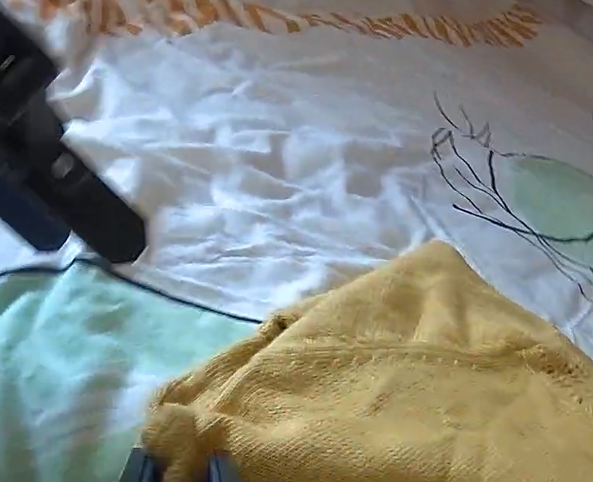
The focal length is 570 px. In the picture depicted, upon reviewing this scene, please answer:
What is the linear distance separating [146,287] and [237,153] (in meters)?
0.140

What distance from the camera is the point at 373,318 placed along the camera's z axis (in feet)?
0.727

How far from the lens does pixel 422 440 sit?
0.170 meters

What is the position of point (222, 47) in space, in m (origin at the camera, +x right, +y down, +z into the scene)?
(-0.063, -0.183, 0.519)

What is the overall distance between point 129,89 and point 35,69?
1.001 ft

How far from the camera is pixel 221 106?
0.406m

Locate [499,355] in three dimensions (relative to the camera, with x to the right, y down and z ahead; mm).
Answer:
(86, 44, 229)

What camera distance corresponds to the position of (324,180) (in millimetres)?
362

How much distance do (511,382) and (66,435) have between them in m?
0.170

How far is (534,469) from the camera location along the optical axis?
0.176m

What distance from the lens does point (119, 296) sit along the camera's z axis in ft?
0.725

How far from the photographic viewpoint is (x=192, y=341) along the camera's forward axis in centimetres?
21.8

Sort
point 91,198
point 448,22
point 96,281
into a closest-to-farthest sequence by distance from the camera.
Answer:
point 91,198 < point 96,281 < point 448,22

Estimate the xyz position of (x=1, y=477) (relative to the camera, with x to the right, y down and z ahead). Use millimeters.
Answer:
(-87, 70, 145)

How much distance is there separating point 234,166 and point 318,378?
18.1 centimetres

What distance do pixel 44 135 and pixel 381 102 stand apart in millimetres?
447

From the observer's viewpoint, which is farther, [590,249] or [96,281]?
[590,249]

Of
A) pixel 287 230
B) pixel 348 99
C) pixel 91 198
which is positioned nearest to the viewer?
pixel 91 198

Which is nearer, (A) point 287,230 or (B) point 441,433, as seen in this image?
(B) point 441,433

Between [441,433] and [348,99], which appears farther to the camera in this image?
[348,99]

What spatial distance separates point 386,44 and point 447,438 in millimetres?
632

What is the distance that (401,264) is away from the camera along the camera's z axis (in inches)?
10.40

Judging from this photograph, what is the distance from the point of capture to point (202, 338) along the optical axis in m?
0.220
